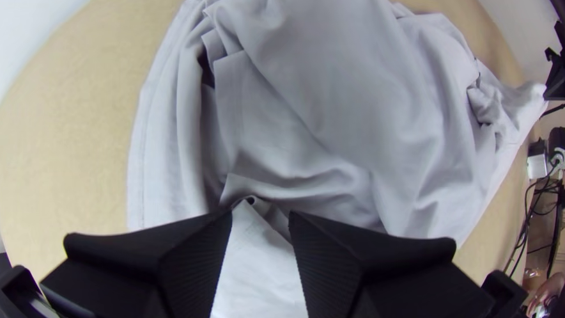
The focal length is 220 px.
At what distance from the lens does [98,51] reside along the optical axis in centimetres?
16.0

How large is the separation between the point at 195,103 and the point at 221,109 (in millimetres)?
20

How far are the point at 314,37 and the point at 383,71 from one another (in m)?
0.067

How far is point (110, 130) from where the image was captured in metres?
0.155

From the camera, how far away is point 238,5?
0.153 m

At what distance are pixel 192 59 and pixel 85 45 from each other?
0.173 metres

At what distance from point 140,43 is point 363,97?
220 mm

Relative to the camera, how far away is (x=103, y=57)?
160 millimetres

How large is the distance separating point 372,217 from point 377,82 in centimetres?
11.2

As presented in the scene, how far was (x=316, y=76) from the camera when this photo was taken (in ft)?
0.539

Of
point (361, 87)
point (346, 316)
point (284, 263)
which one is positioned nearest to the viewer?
point (346, 316)

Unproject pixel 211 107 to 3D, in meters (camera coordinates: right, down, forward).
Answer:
(-0.052, -0.038, 0.155)

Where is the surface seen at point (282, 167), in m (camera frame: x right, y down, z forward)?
(0.000, 0.006, 0.155)

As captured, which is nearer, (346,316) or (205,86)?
(346,316)

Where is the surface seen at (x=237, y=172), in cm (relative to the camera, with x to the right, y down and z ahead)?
(-3.1, 0.9, 15.2)

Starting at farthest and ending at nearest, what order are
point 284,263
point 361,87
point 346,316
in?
1. point 361,87
2. point 284,263
3. point 346,316

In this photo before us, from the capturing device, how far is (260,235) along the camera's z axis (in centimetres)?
14.6

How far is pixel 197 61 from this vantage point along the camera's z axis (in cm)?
15.3

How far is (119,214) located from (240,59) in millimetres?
164

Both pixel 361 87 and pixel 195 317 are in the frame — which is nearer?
pixel 195 317

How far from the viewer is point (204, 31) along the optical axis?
0.157m

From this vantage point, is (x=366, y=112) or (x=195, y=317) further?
(x=366, y=112)

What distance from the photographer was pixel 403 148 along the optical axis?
0.536 ft
